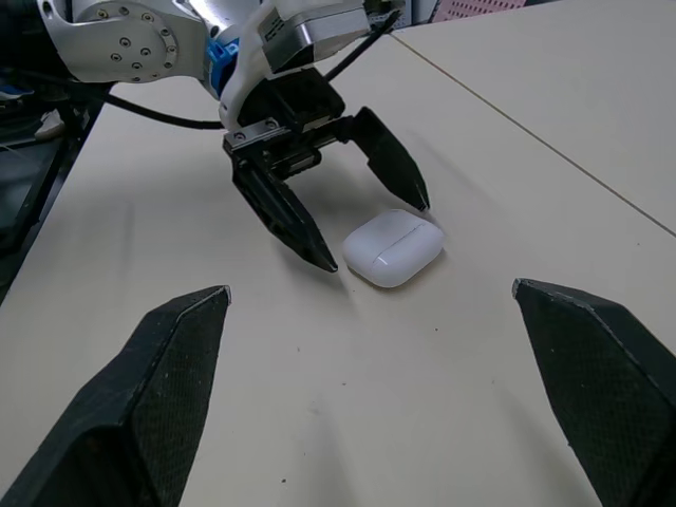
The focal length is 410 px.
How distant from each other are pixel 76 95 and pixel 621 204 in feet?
1.11

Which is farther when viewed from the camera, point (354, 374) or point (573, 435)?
point (354, 374)

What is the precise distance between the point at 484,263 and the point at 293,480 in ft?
0.47

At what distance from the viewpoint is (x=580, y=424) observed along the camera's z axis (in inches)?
3.01

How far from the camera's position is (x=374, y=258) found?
214 millimetres

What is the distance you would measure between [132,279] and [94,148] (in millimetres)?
188

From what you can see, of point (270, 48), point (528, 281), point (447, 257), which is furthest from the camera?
point (447, 257)

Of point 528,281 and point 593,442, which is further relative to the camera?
point 528,281

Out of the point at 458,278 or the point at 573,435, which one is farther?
the point at 458,278

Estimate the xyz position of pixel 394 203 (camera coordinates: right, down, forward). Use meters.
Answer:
(0.036, -0.034, 0.265)

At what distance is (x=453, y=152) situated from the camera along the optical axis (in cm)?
30.7

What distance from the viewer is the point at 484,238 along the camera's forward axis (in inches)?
9.22

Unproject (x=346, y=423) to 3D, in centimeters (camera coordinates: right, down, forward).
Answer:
(0.4, 6.7, 16.3)

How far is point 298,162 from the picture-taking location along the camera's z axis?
24.1 cm

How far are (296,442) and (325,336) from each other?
5.0 cm

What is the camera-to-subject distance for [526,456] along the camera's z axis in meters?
0.14

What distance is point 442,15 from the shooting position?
0.99 metres

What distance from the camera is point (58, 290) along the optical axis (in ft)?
0.77

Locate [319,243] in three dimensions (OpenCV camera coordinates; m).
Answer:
(-0.009, -0.006, 0.205)

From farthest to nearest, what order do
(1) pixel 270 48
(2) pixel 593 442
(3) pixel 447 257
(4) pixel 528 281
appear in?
1. (3) pixel 447 257
2. (1) pixel 270 48
3. (4) pixel 528 281
4. (2) pixel 593 442

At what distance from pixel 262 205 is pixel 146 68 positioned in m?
0.12

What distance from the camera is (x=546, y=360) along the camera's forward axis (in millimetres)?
88

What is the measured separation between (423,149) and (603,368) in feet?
0.86
